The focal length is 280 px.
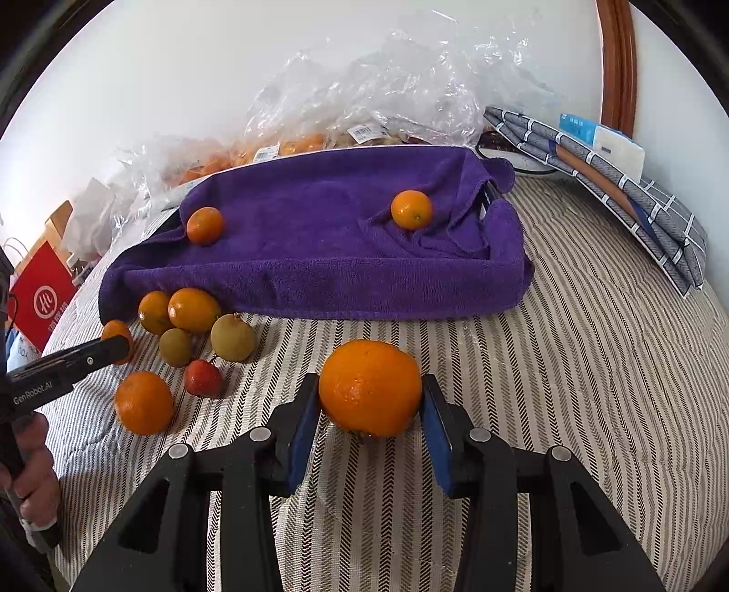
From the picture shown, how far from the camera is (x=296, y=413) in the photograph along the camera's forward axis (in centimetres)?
8.5

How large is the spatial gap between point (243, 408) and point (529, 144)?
37.2 centimetres

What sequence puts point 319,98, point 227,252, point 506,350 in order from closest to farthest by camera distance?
1. point 506,350
2. point 227,252
3. point 319,98

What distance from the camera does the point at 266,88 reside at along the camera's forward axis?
0.34 metres

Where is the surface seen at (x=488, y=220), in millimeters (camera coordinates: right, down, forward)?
(83, -63, 176)

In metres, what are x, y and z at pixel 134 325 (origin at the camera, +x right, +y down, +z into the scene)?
(-0.212, 0.013, 0.188)

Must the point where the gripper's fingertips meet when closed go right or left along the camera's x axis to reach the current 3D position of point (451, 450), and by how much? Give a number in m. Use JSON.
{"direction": "right", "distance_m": 0.022}

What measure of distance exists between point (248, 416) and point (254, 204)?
0.803 ft

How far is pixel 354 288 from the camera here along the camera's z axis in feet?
0.48

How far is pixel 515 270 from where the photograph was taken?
12.7 cm

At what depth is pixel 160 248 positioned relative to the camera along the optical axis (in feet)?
0.74

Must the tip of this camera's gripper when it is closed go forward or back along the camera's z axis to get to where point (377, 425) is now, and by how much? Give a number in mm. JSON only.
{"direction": "back", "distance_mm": 34}

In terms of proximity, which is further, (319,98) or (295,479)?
(319,98)

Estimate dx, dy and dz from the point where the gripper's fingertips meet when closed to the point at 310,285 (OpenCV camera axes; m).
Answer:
(-0.033, -0.050, 0.019)

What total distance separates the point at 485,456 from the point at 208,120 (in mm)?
622

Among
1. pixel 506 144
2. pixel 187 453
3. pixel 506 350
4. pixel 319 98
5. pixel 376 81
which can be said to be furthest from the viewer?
pixel 319 98

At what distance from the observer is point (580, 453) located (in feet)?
0.30

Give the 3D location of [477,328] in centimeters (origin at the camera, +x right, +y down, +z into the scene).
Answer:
(6.1, 1.0, 14.9)

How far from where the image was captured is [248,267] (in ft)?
0.49

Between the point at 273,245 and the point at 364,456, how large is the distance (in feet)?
0.59

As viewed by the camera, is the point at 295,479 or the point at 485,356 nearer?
the point at 295,479

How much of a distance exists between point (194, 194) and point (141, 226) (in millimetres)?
153

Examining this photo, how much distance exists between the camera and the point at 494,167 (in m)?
0.24

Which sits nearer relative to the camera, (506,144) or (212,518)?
(212,518)

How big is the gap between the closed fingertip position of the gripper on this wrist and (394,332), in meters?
0.04

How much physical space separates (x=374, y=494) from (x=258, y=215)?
0.27 meters

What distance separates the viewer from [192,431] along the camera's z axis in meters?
0.12
